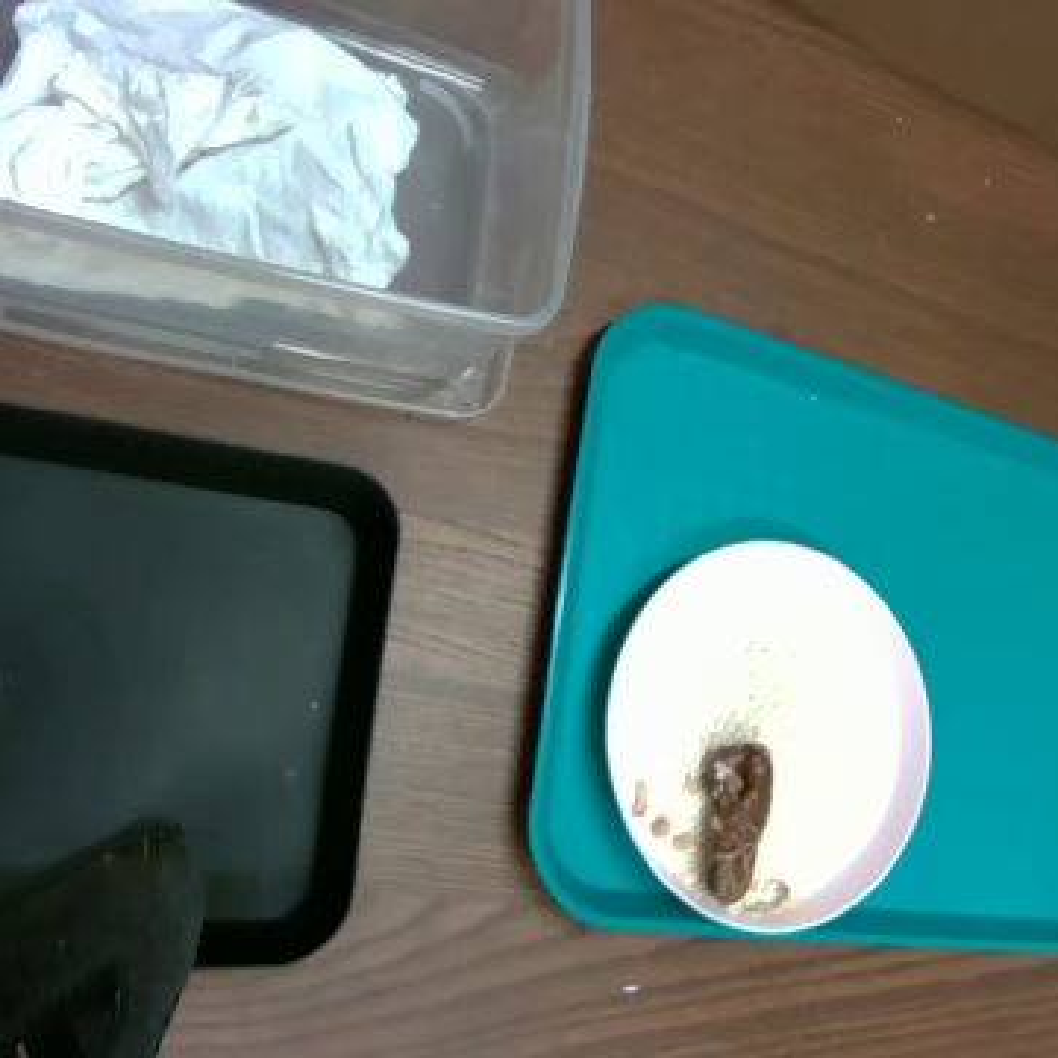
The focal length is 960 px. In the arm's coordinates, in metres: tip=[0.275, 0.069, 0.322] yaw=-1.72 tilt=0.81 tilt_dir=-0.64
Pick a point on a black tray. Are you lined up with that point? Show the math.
Black tray: pixel (51, 603)
Where the gripper would land if it went straight down: (288, 780)
Offset right in the image ≈ -0.090 m
Offset up in the image ≈ 0.063 m
Image right, in the arm's axes = (cos(yaw), sin(yaw)) = (cos(-1.72), sin(-1.72)) = (-0.149, -0.989)
Image up, in the arm's axes = (-sin(yaw), cos(yaw)) = (0.989, -0.149)
Move = offset right × image right + offset up × image up = -0.090 × (-0.149, -0.989) + 0.063 × (0.989, -0.149) = (0.076, 0.080) m
New position = tip + move = (0.275, 0.069) + (0.076, 0.080) = (0.351, 0.149) m
Distance to move = √(0.076² + 0.080²) = 0.110 m
Lined up (within 0.02 m)? 0.110 ≥ 0.02, so no
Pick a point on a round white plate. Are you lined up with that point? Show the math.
Round white plate: pixel (768, 656)
Where the gripper would land if it went straight down: (288, 780)
Offset right in the image ≈ 0.221 m
Offset up in the image ≈ 0.061 m
Image right, in the arm's axes = (cos(yaw), sin(yaw)) = (cos(-1.72), sin(-1.72)) = (-0.149, -0.989)
Image up, in the arm's axes = (-sin(yaw), cos(yaw)) = (0.989, -0.149)
Move = offset right × image right + offset up × image up = 0.221 × (-0.149, -0.989) + 0.061 × (0.989, -0.149) = (0.027, -0.228) m
New position = tip + move = (0.275, 0.069) + (0.027, -0.228) = (0.302, -0.159) m
Distance to move = √(0.027² + (-0.228)²) = 0.230 m
Lined up (within 0.02 m)? 0.230 ≥ 0.02, so no
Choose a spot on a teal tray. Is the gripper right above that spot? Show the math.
Teal tray: pixel (756, 442)
Where the gripper would land if it went straight down: (288, 780)
Offset right in the image ≈ 0.221 m
Offset up in the image ≈ 0.177 m
Image right, in the arm's axes = (cos(yaw), sin(yaw)) = (cos(-1.72), sin(-1.72)) = (-0.149, -0.989)
Image up, in the arm's axes = (-sin(yaw), cos(yaw)) = (0.989, -0.149)
Move = offset right × image right + offset up × image up = 0.221 × (-0.149, -0.989) + 0.177 × (0.989, -0.149) = (0.142, -0.245) m
New position = tip + move = (0.275, 0.069) + (0.142, -0.245) = (0.417, -0.176) m
Distance to move = √(0.142² + (-0.245)²) = 0.283 m
Lined up (within 0.02 m)? 0.283 ≥ 0.02, so no
